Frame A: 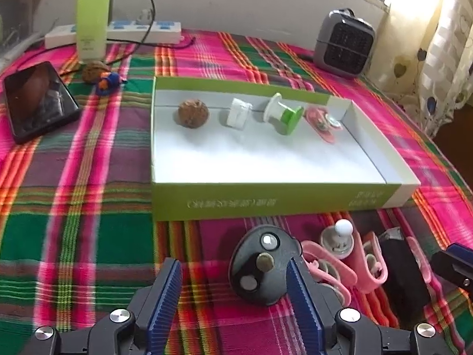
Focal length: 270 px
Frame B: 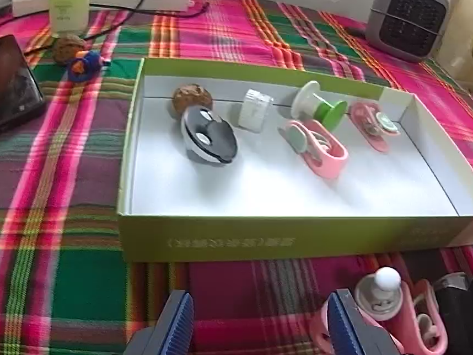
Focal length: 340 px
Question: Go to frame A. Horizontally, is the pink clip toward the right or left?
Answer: right

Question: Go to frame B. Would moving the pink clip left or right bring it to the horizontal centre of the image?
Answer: left

